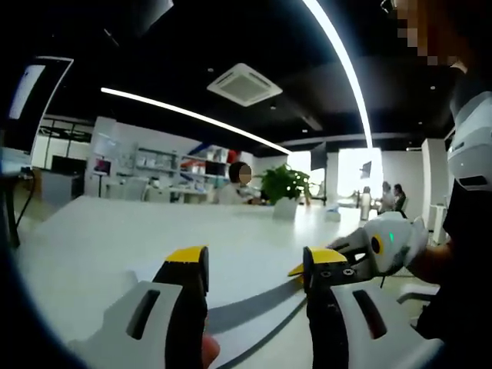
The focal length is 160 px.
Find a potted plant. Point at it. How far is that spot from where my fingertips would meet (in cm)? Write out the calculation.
Where the fingertips would meet: pixel (250, 242), depth ≈ 12.4 cm
Potted plant: pixel (284, 186), depth ≈ 92.5 cm
Forward = object depth - fingertip depth = 92.5 - 12.4 = 80.1 cm
Right of the fingertips ≈ 17.9 cm
Down from the fingertips ≈ -1.3 cm
Straight-line distance = sqrt(forward^2 + right^2 + down^2) = sqrt(80.1^2 + 17.9^2 + (-1.3)^2) = 82.1 cm
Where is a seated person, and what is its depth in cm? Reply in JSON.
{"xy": [240, 184], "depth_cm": 182.3}
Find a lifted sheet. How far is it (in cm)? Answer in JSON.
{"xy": [238, 273], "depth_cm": 24.7}
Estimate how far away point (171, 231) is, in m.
0.458
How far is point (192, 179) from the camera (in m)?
5.346
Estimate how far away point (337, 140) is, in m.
4.893
